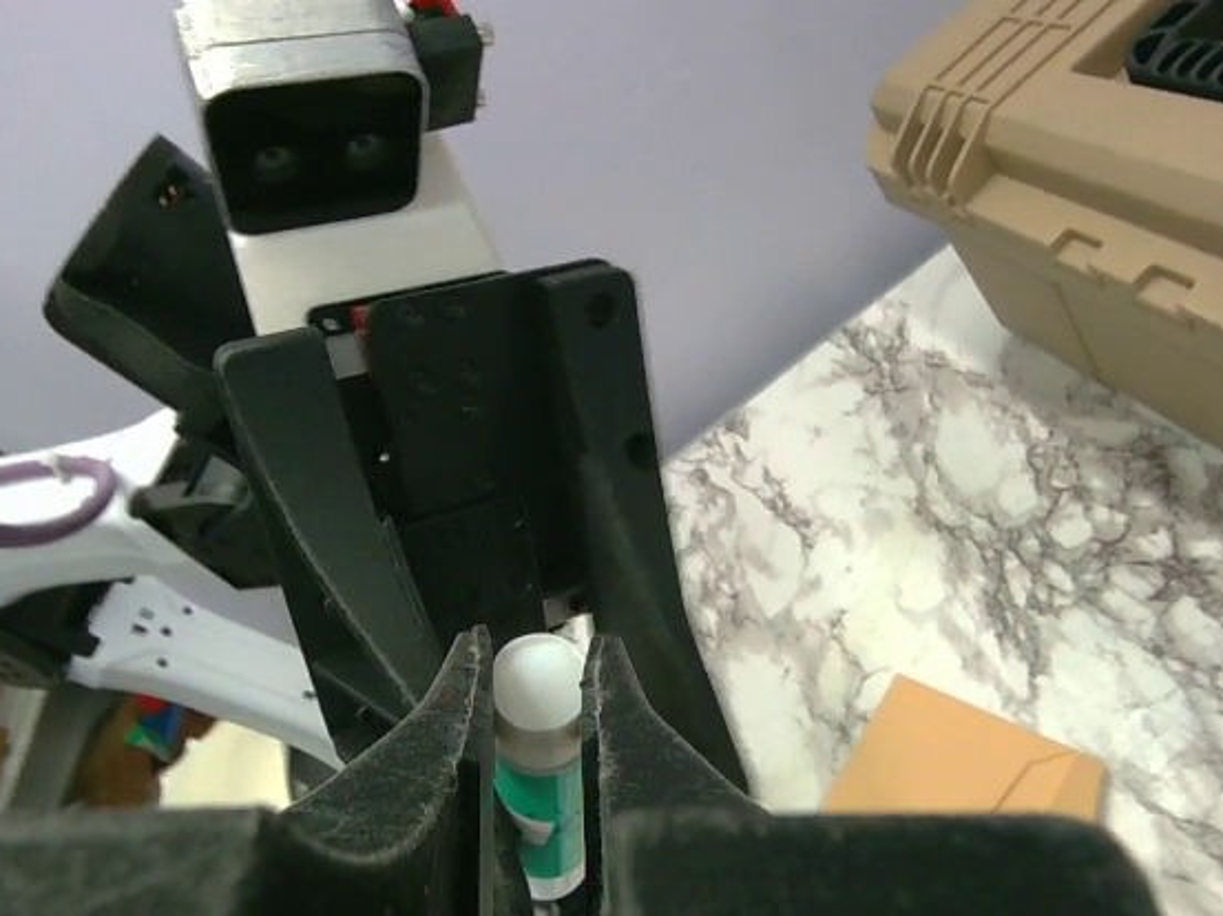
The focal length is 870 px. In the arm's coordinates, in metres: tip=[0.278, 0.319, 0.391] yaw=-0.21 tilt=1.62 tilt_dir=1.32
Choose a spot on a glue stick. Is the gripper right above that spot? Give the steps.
Glue stick: pixel (542, 664)
Going straight down, the gripper lands: below the picture
Gap right in the picture: about 0.002 m
Gap up in the picture: about -0.008 m (as if seen from straight overhead; perspective puts the point's pixel above the landing spot)
Picture right, in the arm's axes = (cos(yaw), sin(yaw)) = (cos(-0.21), sin(-0.21)) = (0.978, -0.208)
Picture up, in the arm's axes = (-sin(yaw), cos(yaw)) = (0.208, 0.978)
Move = gap right * picture right + gap up * picture up = 0.002 * (0.978, -0.208) + (-0.008) * (0.208, 0.978) = (0.000, -0.008) m
Goal = tip + move = (0.278, 0.319) + (0.000, -0.008) = (0.278, 0.311) m
Length of the move = sqrt(0.000^2 + (-0.008)^2) = 0.008 m
Lined up (within 0.02 m)? 0.008 < 0.02, so yes
